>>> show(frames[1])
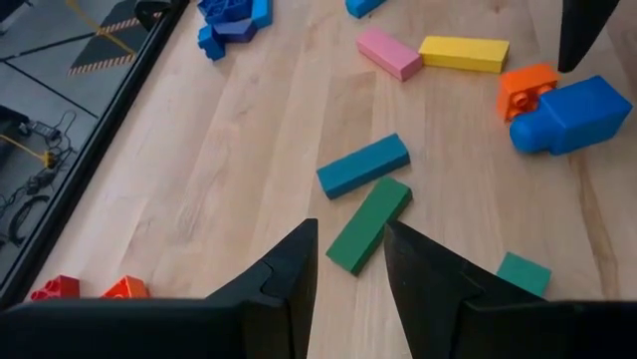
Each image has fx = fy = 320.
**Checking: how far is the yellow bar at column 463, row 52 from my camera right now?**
0.279 meters

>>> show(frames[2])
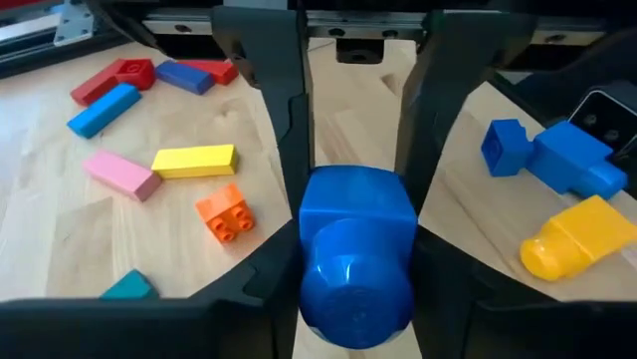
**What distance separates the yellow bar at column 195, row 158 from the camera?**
0.281 meters

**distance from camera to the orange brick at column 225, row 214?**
0.227 meters

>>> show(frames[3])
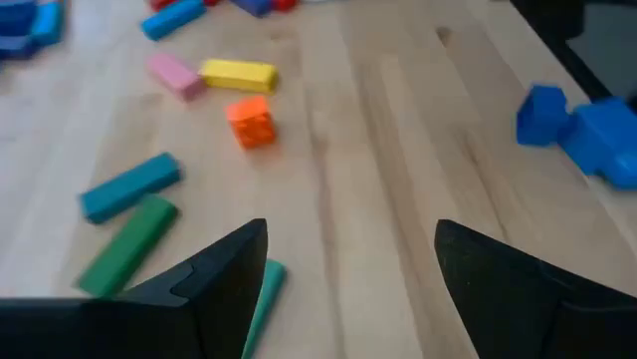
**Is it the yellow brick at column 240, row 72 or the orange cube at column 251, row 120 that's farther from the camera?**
the yellow brick

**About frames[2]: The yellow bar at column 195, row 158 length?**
0.075 meters

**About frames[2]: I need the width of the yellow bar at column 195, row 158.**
0.028 meters

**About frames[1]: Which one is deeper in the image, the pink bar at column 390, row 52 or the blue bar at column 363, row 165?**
the pink bar

